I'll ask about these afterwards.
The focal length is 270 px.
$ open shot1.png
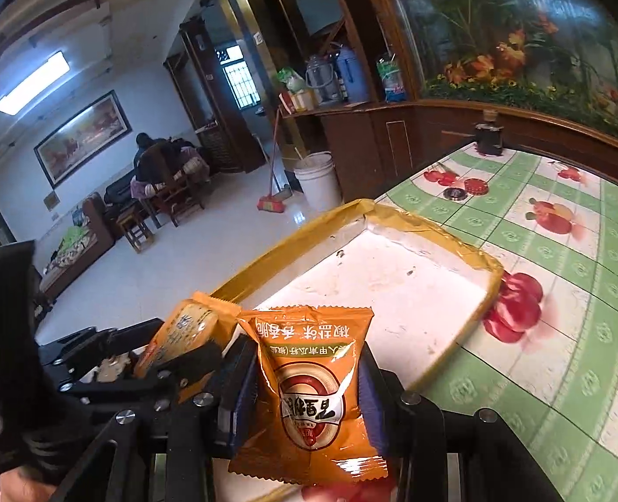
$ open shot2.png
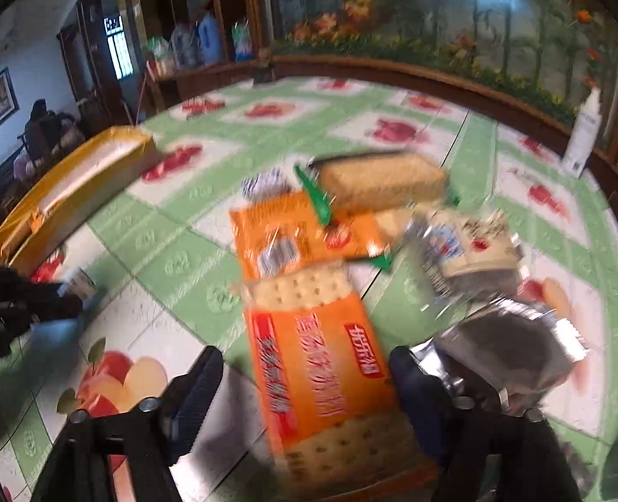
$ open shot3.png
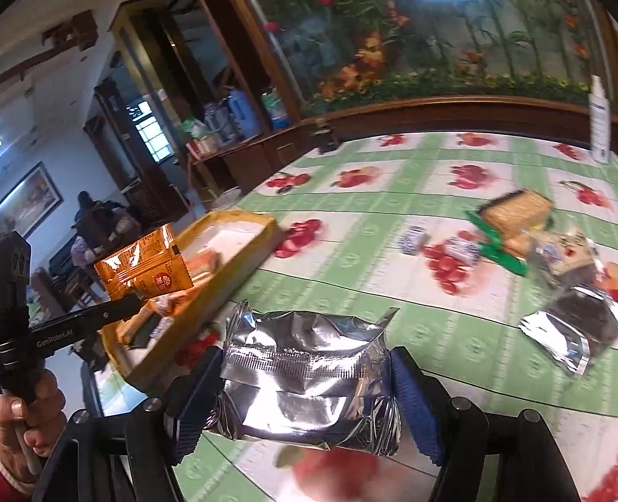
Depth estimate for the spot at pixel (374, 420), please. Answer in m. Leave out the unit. 0.08
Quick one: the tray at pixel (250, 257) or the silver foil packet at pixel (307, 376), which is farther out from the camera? tray
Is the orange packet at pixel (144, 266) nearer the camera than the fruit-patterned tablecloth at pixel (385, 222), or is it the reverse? orange packet
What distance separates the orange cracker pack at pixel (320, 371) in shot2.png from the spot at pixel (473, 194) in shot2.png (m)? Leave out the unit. 0.22
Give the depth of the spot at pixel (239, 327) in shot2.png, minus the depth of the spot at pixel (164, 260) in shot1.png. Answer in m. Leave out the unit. -2.19
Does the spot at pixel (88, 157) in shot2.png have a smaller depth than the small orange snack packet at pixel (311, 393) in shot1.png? No.
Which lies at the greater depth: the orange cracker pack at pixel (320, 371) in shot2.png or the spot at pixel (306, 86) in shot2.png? spot at pixel (306, 86) in shot2.png
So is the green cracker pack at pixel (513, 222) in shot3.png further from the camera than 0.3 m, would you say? No.
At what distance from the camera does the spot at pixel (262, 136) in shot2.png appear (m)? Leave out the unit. 0.31
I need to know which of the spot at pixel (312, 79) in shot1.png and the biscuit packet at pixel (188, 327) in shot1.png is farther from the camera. spot at pixel (312, 79) in shot1.png
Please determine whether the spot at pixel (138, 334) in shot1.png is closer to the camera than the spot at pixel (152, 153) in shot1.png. Yes.
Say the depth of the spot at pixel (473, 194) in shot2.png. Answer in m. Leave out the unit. 0.22
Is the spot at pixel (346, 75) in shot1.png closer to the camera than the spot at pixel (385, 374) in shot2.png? No.
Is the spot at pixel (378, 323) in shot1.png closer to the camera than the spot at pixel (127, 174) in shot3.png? Yes.
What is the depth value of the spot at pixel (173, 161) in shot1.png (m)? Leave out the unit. 2.76
